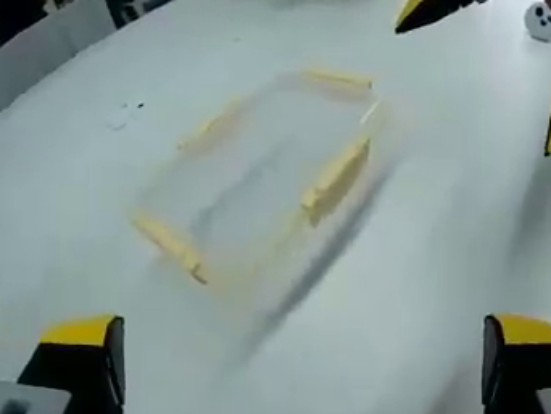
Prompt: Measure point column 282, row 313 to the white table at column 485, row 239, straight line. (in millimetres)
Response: 149 millimetres.

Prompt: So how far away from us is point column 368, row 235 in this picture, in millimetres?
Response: 237 millimetres.

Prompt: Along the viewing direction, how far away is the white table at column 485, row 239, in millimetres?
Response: 207 millimetres.

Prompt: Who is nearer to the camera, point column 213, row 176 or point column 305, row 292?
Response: Point column 305, row 292.

